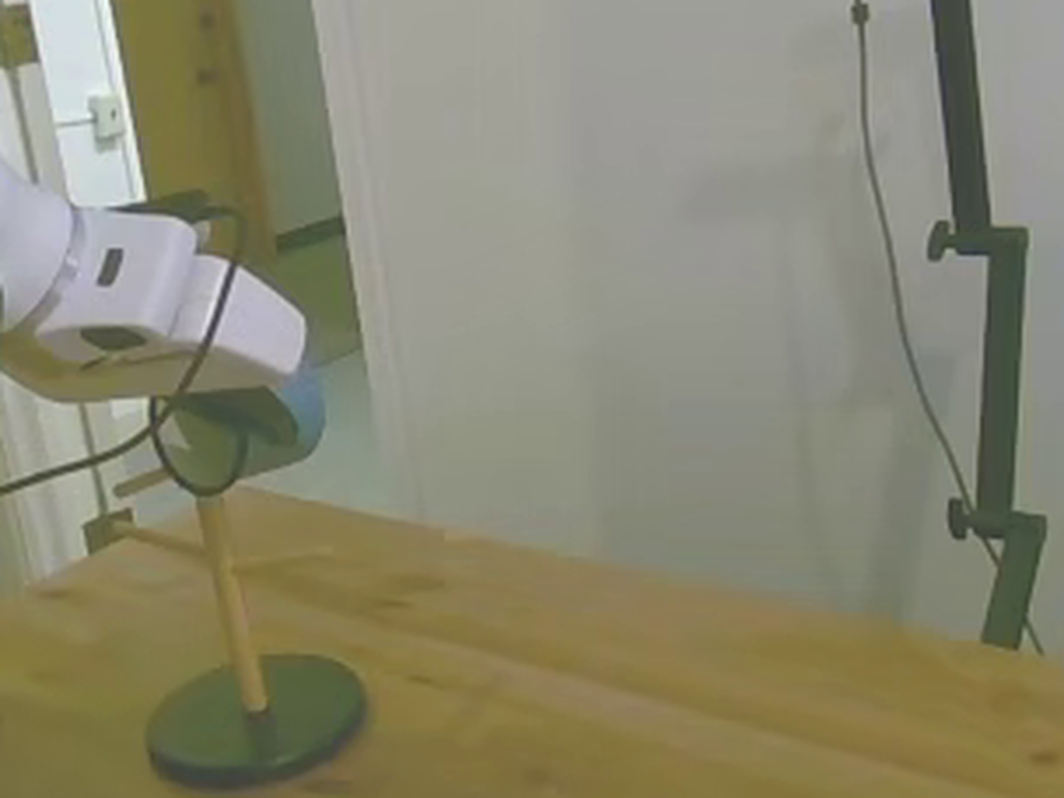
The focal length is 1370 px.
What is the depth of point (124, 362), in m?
0.756
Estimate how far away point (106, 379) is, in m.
0.785
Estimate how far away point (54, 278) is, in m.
0.675
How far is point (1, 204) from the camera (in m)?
0.651
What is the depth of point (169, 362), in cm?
74.2
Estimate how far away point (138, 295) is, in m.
0.673
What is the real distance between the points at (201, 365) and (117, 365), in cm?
5.7
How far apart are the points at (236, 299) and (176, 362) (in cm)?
6.5
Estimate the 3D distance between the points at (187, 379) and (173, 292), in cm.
9.7
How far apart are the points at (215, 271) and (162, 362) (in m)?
0.075
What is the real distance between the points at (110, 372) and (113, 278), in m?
0.107
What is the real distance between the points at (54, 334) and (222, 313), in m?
0.083
